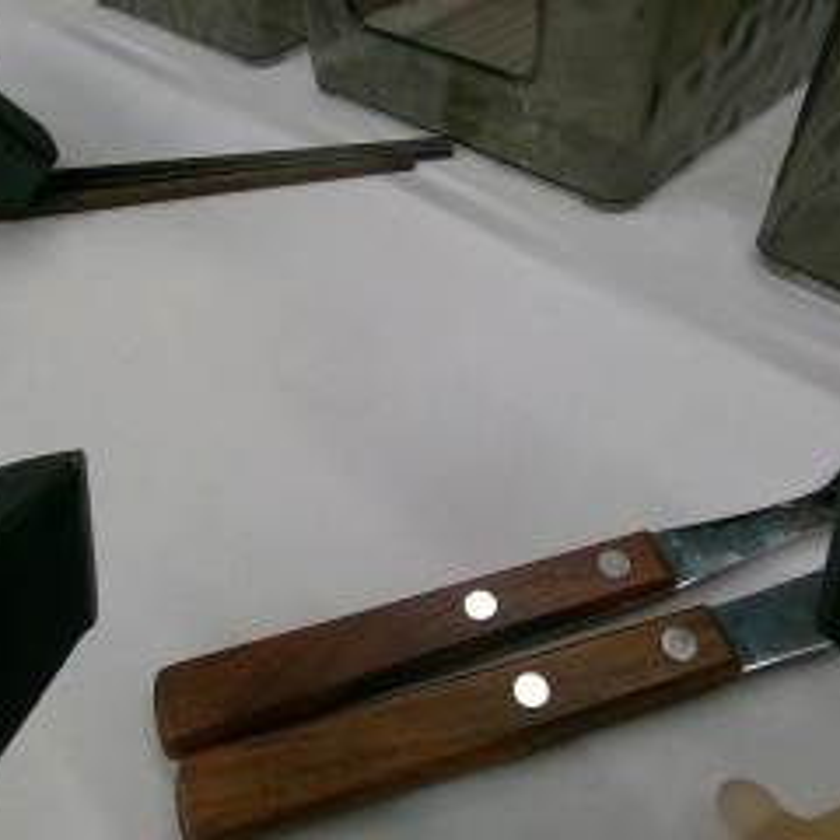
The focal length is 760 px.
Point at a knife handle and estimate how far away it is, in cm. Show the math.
Position in the image: (236, 691)
Edges: (157, 716), (661, 558)
Size in pixels = √((661 - 157)² + (716 - 558)²) = 528 px
Physical size ≈ 9.5 cm
Depth = focal length · physical size / size in pixels = 760 · 9.5 / 528 = 13.7 cm
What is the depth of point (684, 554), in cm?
14.6
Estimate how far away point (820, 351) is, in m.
0.183
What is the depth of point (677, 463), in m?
0.166
